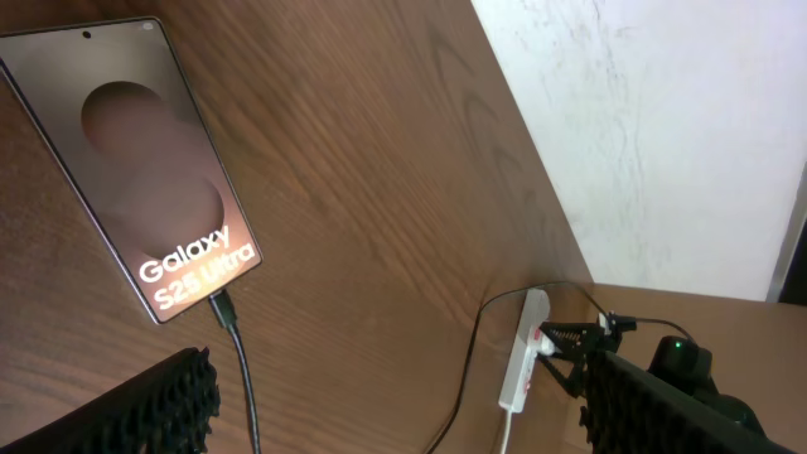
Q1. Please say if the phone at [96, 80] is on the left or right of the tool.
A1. left

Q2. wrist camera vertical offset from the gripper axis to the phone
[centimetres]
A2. 4.9 centimeters up

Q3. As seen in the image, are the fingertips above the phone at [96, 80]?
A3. no

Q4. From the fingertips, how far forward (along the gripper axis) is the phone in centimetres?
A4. 14.9 centimeters

